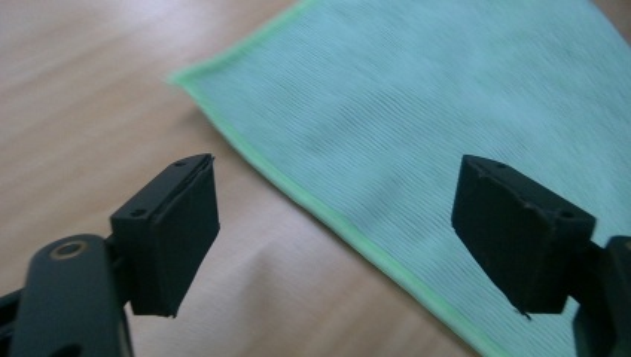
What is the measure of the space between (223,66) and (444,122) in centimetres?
13.2

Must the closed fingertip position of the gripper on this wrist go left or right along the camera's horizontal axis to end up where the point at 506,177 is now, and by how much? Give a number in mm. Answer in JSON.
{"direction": "right", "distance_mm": 46}

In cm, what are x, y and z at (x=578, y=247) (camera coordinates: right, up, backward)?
(5.6, -1.5, -6.8)

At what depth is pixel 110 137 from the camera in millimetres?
170

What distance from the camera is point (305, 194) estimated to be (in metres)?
0.158

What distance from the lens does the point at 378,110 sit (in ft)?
0.592

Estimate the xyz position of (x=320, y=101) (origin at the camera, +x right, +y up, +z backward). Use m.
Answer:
(0.003, 0.043, -0.182)

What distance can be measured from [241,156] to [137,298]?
103mm

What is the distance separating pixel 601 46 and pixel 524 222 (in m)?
0.210

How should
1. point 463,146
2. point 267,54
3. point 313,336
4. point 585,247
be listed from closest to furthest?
point 585,247 < point 313,336 < point 463,146 < point 267,54

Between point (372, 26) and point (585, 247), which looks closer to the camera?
point (585, 247)

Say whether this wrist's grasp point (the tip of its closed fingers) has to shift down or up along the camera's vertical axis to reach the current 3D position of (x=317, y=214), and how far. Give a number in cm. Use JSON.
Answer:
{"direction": "down", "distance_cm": 2.2}

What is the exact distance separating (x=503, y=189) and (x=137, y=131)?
172mm

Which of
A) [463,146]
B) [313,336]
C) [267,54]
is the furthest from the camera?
[267,54]

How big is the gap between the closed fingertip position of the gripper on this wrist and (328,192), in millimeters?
52

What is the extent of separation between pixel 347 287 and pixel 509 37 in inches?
7.47

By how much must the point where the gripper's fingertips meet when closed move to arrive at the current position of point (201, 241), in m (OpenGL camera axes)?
(-0.037, -0.022, 0.017)

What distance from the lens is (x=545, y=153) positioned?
17.0 cm

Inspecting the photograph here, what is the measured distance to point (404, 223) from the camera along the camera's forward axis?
0.153m

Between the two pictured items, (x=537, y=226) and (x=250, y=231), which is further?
(x=250, y=231)

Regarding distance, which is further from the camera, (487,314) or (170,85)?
(170,85)

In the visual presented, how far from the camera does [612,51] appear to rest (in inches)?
8.03

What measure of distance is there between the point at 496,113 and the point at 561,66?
0.062 meters

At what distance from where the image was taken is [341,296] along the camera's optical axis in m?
0.138

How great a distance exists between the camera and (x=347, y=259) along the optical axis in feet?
0.476

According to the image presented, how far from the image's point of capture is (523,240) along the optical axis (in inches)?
2.95

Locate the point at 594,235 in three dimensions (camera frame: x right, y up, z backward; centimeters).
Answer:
(13.2, -2.7, -15.2)
